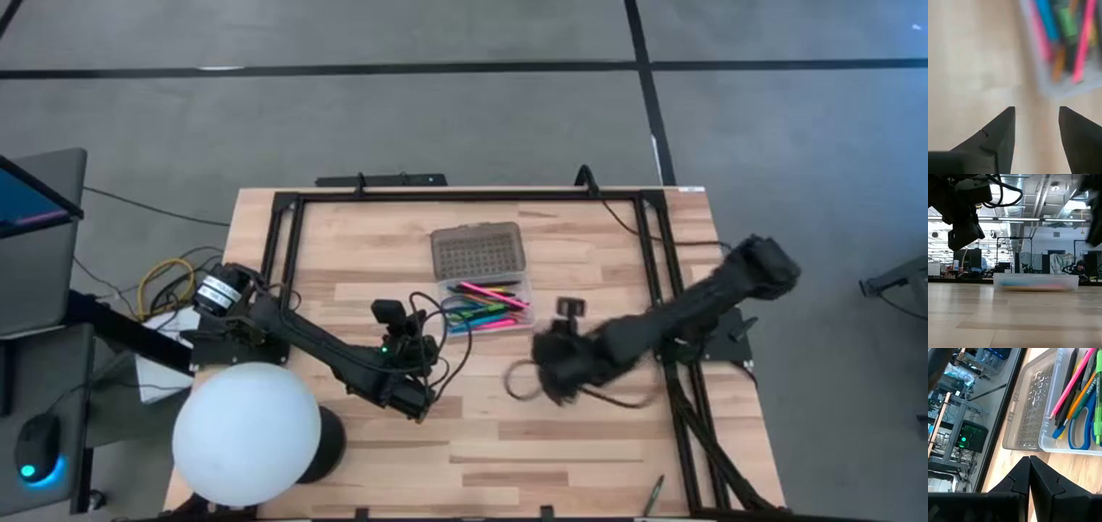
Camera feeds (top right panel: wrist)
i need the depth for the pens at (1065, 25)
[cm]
21.6 centimeters
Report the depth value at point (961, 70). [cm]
19.6 centimeters
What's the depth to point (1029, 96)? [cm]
22.4 centimeters
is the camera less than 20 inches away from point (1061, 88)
yes
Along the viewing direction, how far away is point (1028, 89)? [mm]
225 millimeters
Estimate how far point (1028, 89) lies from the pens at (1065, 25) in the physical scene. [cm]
8.8 centimeters
